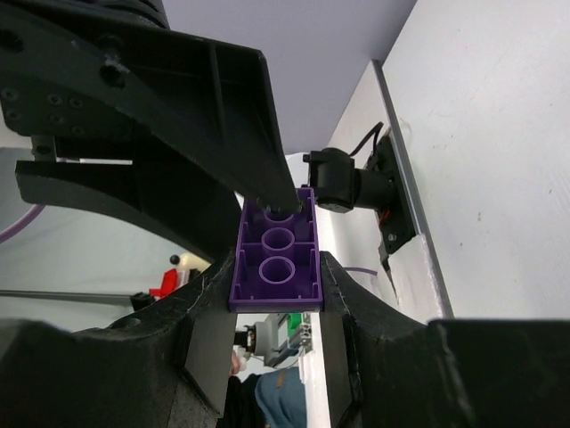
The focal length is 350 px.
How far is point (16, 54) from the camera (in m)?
0.116
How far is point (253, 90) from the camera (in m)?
0.156
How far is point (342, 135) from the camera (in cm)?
80.9
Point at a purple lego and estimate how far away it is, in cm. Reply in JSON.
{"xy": [278, 267], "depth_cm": 12.6}
